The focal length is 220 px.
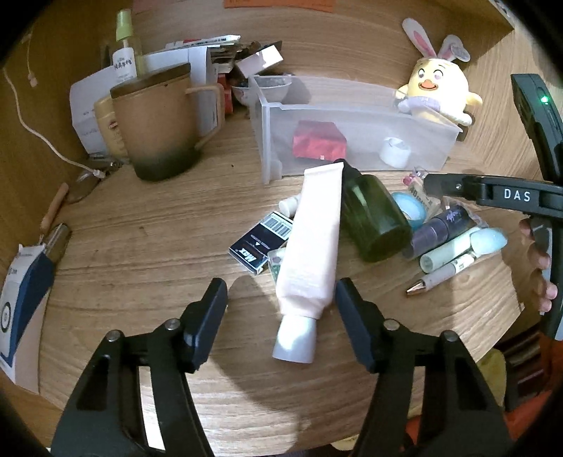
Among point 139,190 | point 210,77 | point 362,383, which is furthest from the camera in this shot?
point 210,77

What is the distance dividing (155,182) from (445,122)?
37.6cm

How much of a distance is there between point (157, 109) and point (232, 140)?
0.12 m

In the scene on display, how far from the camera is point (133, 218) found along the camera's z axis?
171mm

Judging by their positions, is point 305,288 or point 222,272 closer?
point 305,288

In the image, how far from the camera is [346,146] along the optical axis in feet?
0.63

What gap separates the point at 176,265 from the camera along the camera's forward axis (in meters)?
0.14

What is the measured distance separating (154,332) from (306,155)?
181 millimetres

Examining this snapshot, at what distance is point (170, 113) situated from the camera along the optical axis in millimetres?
161

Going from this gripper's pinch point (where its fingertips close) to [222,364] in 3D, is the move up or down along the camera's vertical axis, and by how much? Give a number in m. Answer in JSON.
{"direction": "down", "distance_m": 0.042}

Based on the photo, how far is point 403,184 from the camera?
0.21 meters

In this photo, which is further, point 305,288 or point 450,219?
point 450,219

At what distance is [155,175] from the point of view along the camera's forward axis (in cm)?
19.8

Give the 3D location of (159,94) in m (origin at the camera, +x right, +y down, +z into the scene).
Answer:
(-0.106, -0.116, 0.140)

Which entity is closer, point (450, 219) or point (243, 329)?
point (243, 329)

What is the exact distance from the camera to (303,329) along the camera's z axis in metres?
0.10

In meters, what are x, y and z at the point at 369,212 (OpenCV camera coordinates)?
(0.057, -0.009, 0.131)

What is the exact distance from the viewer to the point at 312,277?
0.12 meters

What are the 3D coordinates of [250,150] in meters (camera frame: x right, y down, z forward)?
(-0.038, -0.093, 0.248)

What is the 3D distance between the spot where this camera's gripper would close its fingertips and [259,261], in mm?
20

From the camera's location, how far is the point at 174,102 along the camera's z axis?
0.16 metres

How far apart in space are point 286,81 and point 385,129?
0.17 meters

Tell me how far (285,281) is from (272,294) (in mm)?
23

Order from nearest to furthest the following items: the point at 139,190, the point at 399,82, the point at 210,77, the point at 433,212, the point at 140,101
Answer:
1. the point at 140,101
2. the point at 433,212
3. the point at 139,190
4. the point at 210,77
5. the point at 399,82

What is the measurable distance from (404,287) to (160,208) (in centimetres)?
21.5

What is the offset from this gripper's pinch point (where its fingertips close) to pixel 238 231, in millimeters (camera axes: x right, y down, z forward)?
(-33, -32, 34)

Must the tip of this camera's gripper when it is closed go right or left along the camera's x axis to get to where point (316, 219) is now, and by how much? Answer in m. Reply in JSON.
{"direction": "right", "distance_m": 0.022}
